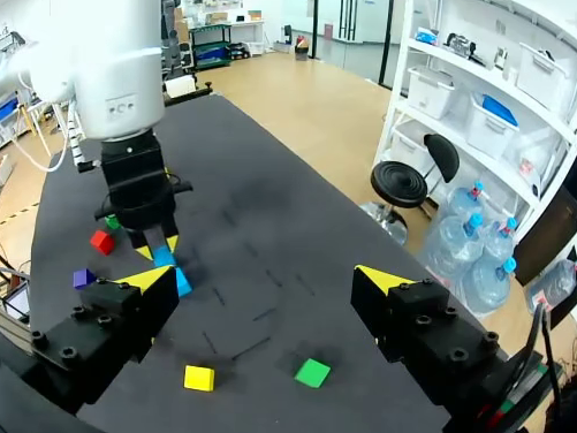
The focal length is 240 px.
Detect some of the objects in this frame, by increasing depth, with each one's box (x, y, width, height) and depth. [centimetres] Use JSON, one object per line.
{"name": "yellow cube", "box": [184, 365, 30, 27], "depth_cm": 20.5}
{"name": "green cube", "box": [295, 358, 36, 30], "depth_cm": 22.6}
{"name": "purple cube", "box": [73, 268, 24, 22], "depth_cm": 28.5}
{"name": "blue block", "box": [175, 267, 17, 30], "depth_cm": 30.9}
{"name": "blue block", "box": [152, 245, 24, 22], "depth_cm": 32.7}
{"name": "red cube", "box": [90, 230, 25, 26], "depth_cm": 34.3}
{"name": "large clear water bottle", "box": [420, 213, 64, 75], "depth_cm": 77.5}
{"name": "black round stool", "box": [360, 161, 67, 84], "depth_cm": 105.9}
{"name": "white plastic storage bin", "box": [407, 67, 48, 52], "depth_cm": 107.0}
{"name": "white plastic storage bin", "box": [390, 121, 44, 54], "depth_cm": 133.8}

